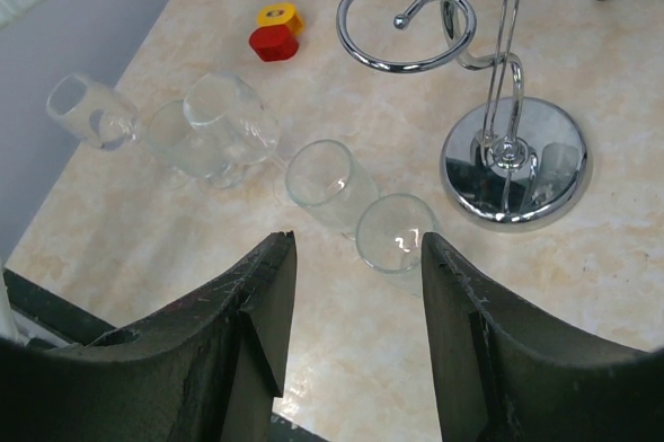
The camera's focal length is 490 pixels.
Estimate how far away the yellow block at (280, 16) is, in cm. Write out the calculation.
Actual size ≈ 6.6 cm
Opposite edges: (260, 11), (304, 22)
Size in the image = √((304 − 260)² + (22 − 11)²) = 45 px
Depth = focal length × actual size / size in the image = 490 × 6.6 / 45 = 71.9 cm
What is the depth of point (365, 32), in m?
0.656
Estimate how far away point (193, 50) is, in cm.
76.8
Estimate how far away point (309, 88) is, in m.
0.644
